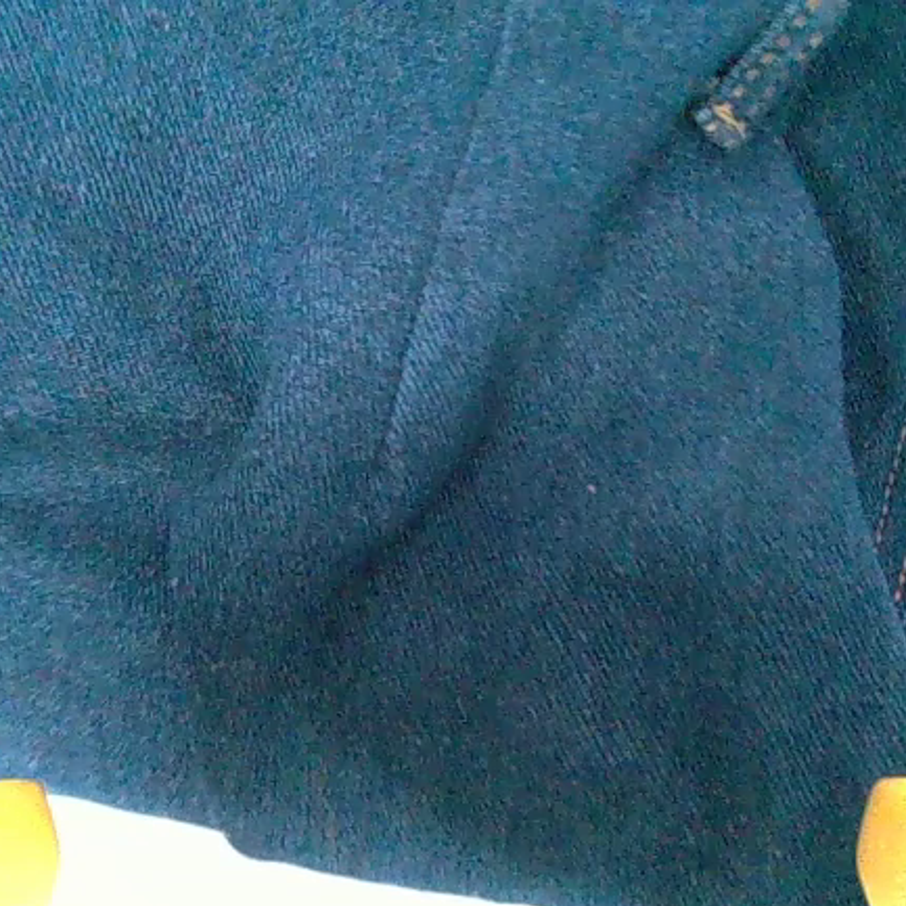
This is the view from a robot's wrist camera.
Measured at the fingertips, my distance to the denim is 5 centimetres.
